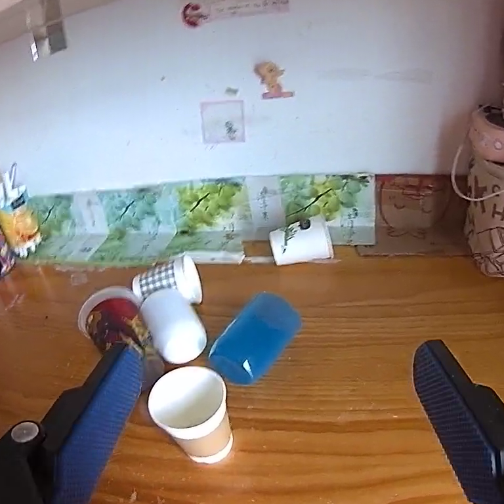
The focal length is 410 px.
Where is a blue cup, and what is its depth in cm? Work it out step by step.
Pixel: (255, 338)
Opposite edges: (232, 320), (277, 359)
Apparent size = sqrt((277 - 232)^2 + (359 - 320)^2) = 60 px
Real size ≈ 6.8 cm
Depth = focal length * real size / apparent size = 410 * 6.8 / 60 = 46.5 cm
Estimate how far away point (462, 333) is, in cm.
46.1
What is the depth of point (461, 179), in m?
0.620
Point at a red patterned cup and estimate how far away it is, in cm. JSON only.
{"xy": [113, 323], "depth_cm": 44.5}
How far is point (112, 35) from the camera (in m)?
0.573
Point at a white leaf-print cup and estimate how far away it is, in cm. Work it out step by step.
Pixel: (301, 243)
Opposite edges: (271, 248), (330, 236)
Apparent size = sqrt((330 - 271)^2 + (248 - 236)^2) = 60 px
Real size ≈ 8.9 cm
Depth = focal length * real size / apparent size = 410 * 8.9 / 60 = 60.8 cm
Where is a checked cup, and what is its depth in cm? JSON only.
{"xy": [168, 279], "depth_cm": 53.5}
